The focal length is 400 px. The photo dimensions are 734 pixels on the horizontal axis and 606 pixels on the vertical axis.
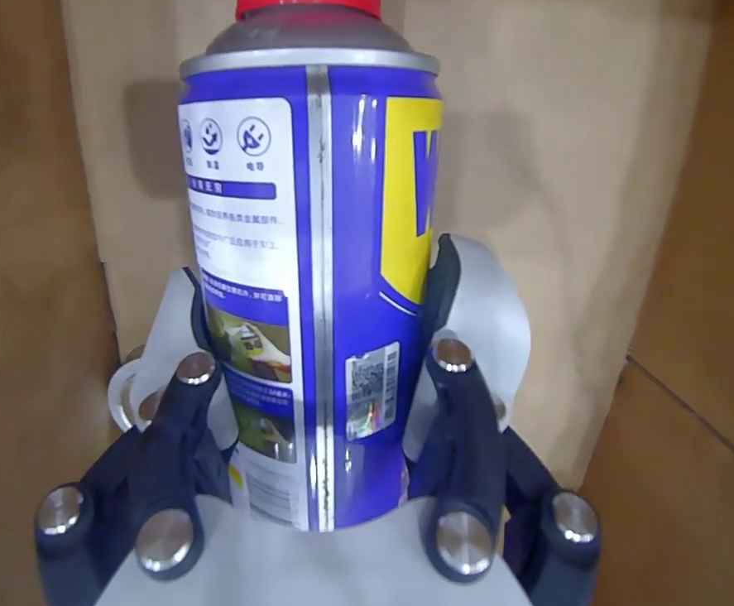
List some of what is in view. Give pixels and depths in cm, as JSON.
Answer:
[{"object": "can", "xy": [313, 180], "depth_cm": 7.4}]

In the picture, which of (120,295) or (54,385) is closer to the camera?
(54,385)

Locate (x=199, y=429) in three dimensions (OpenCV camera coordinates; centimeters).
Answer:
(-3.5, 2.6, 7.9)

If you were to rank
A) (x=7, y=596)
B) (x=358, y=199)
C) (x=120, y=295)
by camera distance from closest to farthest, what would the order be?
(x=358, y=199) < (x=7, y=596) < (x=120, y=295)

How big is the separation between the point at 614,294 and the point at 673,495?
2.91 inches

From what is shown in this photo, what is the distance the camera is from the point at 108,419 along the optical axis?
16.1 cm

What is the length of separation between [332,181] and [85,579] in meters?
0.080

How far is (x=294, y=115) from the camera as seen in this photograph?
68 mm

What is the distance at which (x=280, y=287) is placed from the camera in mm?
84

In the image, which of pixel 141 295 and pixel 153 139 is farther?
pixel 141 295

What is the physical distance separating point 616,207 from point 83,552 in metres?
0.178

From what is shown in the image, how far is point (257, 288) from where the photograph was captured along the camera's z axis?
8.5 centimetres

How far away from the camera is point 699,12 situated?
119 mm

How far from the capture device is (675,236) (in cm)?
14.6

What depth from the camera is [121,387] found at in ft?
0.507

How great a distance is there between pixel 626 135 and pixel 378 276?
11.1 centimetres

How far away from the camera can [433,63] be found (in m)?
0.080

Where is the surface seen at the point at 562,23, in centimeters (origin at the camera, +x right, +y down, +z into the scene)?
(6.1, -8.7, 12.0)
